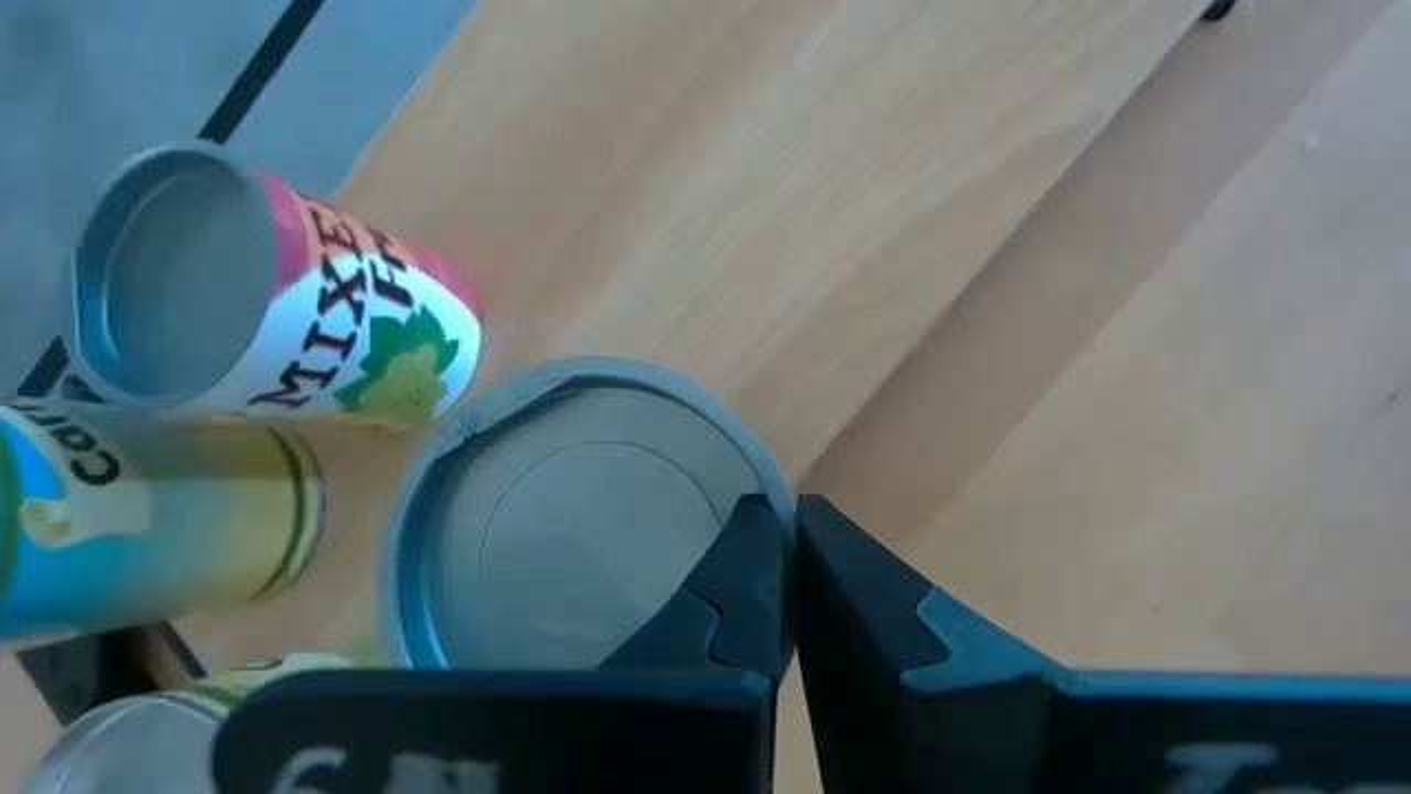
The real width of the pink-labelled can is roughly 6.0 cm.
